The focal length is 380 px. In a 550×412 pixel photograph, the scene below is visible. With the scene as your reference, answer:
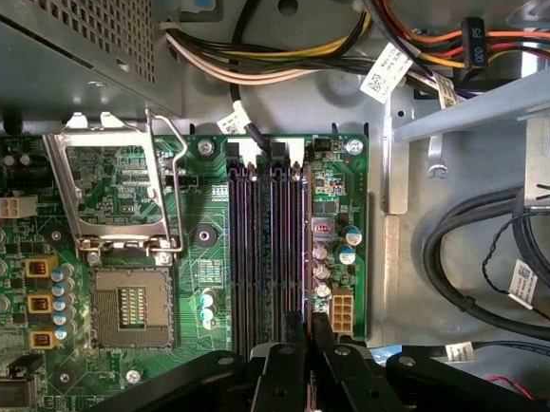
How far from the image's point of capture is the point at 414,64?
14.8cm

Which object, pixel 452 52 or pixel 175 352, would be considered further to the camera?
pixel 175 352

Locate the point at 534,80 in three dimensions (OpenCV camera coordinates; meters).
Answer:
(0.055, -0.026, 0.077)

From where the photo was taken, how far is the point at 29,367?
0.625 ft

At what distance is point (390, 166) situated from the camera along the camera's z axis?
187mm

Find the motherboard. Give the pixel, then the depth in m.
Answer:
[337,194], 0.184 m

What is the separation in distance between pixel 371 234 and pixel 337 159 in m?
0.04

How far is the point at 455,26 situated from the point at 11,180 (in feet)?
0.72

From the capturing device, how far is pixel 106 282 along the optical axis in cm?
18.8

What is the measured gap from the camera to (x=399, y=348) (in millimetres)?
177

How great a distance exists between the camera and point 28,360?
0.629 ft

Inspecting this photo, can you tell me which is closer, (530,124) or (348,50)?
(530,124)

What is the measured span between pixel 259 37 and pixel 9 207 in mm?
144

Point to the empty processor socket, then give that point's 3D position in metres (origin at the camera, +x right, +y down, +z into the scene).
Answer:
(133, 308), at (-0.072, 0.052, 0.190)

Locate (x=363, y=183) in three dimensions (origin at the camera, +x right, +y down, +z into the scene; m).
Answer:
(0.043, -0.011, 0.183)

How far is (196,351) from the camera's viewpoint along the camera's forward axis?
7.59 inches

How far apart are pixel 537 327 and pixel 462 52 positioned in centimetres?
13.3

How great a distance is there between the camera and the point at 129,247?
185 mm

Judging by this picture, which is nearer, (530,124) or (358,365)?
(358,365)
